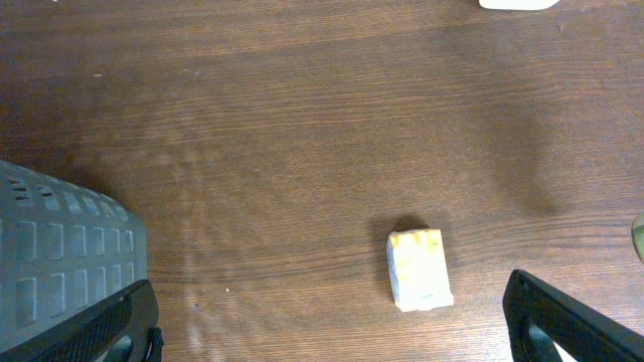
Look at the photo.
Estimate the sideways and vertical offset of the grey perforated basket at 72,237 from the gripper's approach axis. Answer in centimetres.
left: 18.6, down: 7.1

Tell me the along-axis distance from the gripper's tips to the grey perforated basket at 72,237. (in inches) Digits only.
5.0

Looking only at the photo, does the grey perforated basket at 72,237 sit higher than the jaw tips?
yes

